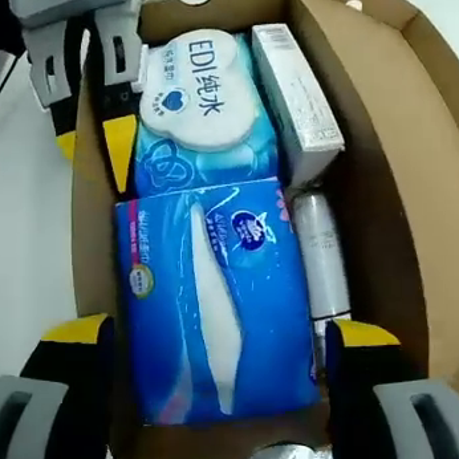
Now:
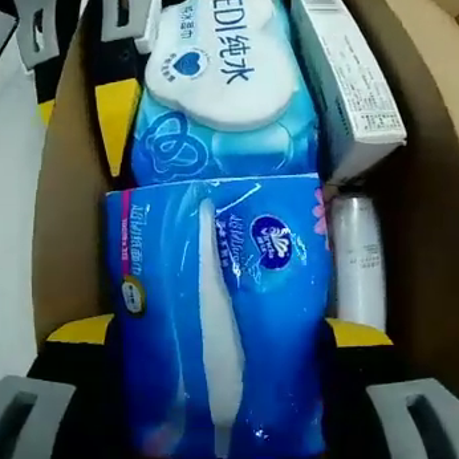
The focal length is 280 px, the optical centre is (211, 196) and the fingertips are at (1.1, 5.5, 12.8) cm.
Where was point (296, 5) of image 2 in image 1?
[256, 43]
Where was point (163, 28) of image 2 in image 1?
[151, 71]
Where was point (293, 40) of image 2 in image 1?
[255, 73]
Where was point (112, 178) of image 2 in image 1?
[119, 193]
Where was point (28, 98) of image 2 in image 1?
[27, 130]
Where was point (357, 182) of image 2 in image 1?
[315, 184]
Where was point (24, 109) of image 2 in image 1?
[25, 140]
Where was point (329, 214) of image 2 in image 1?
[291, 208]
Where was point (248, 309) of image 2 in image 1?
[238, 281]
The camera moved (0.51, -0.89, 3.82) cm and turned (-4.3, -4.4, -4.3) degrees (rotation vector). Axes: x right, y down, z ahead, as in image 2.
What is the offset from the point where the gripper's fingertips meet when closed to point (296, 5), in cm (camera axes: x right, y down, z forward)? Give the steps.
In image 1: (256, 43)
Lens distortion: too large to triangulate
Depth by eye ≈ 13.5 cm
Right of the camera ≈ 5.1 cm
Down from the camera ≈ -11.6 cm
From the fingertips = (right, down, depth) - fingertips = (5.1, -11.6, 13.5) - (1.1, 5.5, 12.8) = (4.0, -17.1, 0.7) cm
Between the fingers? no
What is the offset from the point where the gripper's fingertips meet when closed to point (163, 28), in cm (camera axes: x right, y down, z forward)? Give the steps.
In image 1: (151, 71)
Lens distortion: significant, but it mostly cancels in the depth
Without the rotation = (151, 71) rotated by (4.3, 4.4, 4.3) degrees = (182, 43)
Disparity in x = 182 - 163 = 19 px
Pixels from centre = 182 - 211 = -29 px
Depth = (focal length * move right - pixels from centre * move ahead) / disparity = (280 * 0.51 - (-29) * 3.82) / 19 = (142.8 - (-110.78)) / 19 = 253.58 / 19 = 13.3 cm
Right of the camera ≈ -2.7 cm
Down from the camera ≈ -9.3 cm
From the fingertips = (right, down, depth) - fingertips = (-2.7, -9.3, 13.3) - (1.1, 5.5, 12.8) = (-3.8, -14.8, 0.5) cm
Between the fingers? no
